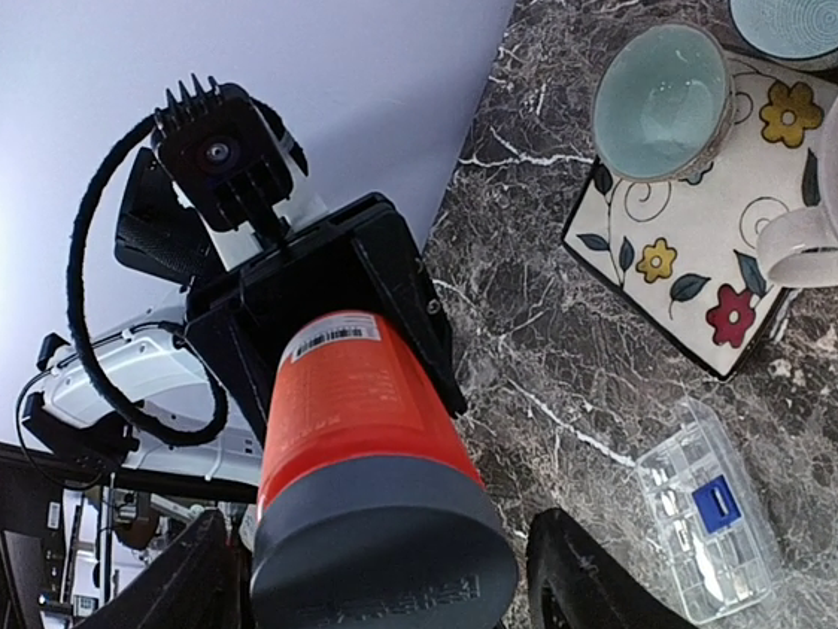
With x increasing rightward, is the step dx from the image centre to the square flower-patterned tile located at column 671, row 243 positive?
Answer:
yes
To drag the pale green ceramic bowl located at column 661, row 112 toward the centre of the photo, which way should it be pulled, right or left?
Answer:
left
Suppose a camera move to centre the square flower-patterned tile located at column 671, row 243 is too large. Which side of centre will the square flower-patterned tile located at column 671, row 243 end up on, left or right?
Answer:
left
